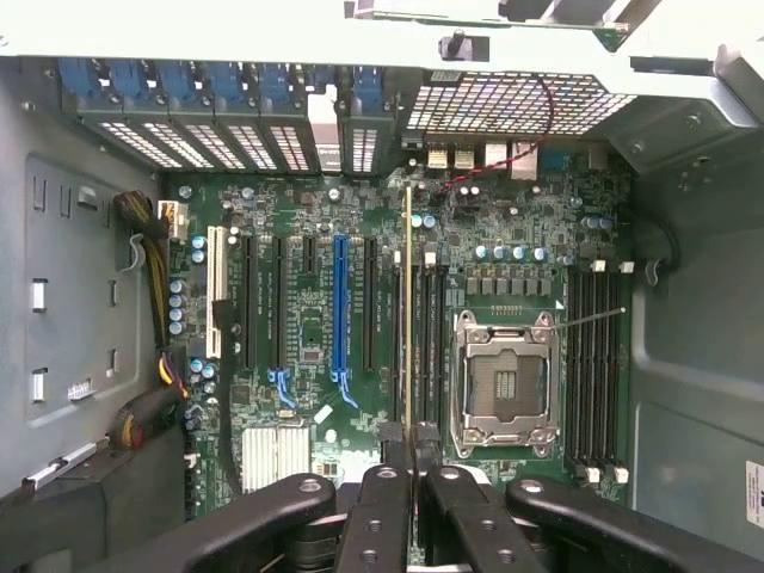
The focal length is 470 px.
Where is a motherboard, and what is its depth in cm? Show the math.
Location: (494, 259)
Edges: (174, 340), (628, 324)
Span in the image = sqrt((628 - 174)^2 + (340 - 324)^2) = 454 px
True span: about 31.7 cm
Distance = focal length * true span / span in the image = 470 * 31.7 / 454 = 32.8 cm
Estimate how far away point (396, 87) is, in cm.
21.5
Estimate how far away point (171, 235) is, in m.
0.293
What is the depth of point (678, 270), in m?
0.293
